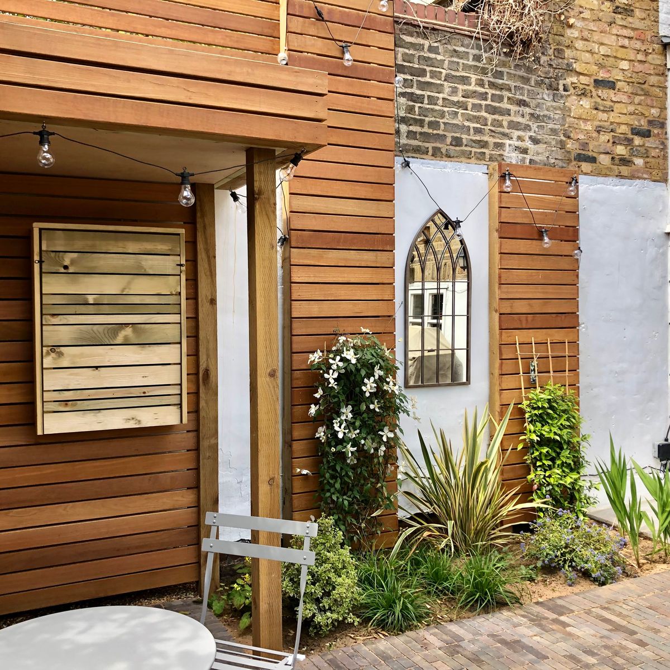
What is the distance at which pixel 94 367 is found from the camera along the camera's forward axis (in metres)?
4.20

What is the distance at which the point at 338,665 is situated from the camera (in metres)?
3.68

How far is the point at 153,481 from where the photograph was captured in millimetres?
4469

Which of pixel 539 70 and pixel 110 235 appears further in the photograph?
pixel 539 70

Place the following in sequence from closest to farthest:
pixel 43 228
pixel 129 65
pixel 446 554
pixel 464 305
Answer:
pixel 129 65 → pixel 43 228 → pixel 446 554 → pixel 464 305

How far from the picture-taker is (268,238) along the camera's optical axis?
343 cm

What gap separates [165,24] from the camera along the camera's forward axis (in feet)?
15.0

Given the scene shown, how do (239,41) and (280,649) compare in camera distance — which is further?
(239,41)

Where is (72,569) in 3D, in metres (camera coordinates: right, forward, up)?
(-1.68, 4.23, -1.50)

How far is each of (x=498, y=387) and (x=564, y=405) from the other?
0.59 metres

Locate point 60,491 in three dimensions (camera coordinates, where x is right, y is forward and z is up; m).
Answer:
(-1.75, 4.20, -0.99)

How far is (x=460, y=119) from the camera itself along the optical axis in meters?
5.90

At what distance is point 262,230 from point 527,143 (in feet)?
12.4

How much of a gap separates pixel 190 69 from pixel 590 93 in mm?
4863

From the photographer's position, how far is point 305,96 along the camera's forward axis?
3.32 meters

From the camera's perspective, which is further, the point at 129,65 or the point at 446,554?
the point at 446,554

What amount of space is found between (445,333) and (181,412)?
2535mm

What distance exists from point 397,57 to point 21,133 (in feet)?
11.5

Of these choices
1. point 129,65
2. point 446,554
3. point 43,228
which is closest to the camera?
point 129,65

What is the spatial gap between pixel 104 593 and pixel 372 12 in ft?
15.2

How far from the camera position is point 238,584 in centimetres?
436

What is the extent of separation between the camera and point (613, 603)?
4469 mm

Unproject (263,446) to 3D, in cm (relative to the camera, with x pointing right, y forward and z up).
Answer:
(-37, 342, -58)
